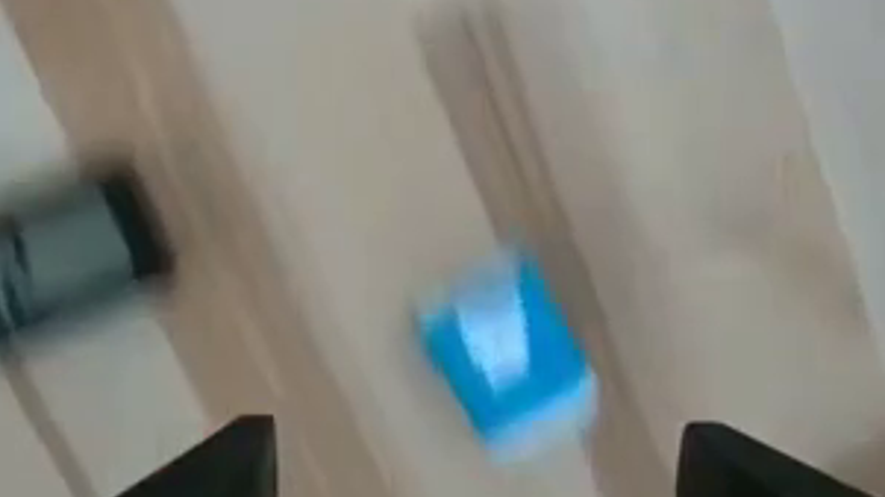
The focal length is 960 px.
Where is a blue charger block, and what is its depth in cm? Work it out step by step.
Position in the image: (492, 330)
Edge pixels: (452, 389), (570, 328)
Size in the image = sqrt((570 - 452)**2 + (389 - 328)**2) = 133 px
Physical size ~ 3.1 cm
Distance = focal length * physical size / size in the image = 960 * 3.1 / 133 = 22.4 cm
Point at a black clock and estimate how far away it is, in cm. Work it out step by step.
Position in the image: (60, 251)
Edge pixels: (9, 204), (57, 321)
Size in the image = sqrt((57 - 9)**2 + (321 - 204)**2) = 126 px
Physical size ~ 3.1 cm
Distance = focal length * physical size / size in the image = 960 * 3.1 / 126 = 23.6 cm
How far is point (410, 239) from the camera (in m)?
0.25
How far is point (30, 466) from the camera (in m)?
0.26
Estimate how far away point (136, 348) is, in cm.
25.5
